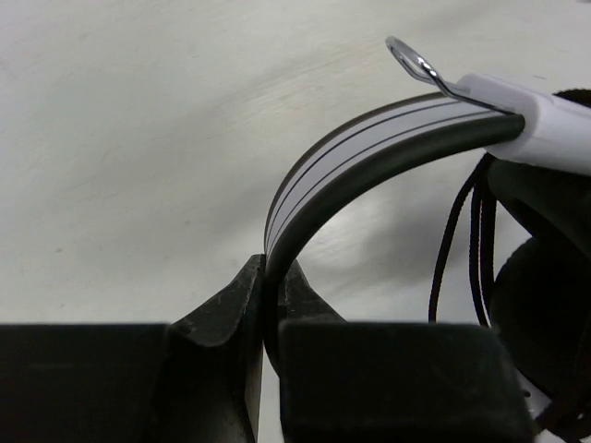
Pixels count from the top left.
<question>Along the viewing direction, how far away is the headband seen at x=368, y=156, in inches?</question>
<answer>4.1</answer>
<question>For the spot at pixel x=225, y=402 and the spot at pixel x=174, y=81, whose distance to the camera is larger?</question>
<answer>spot at pixel x=174, y=81</answer>
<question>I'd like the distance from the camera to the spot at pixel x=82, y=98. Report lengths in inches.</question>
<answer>9.4</answer>
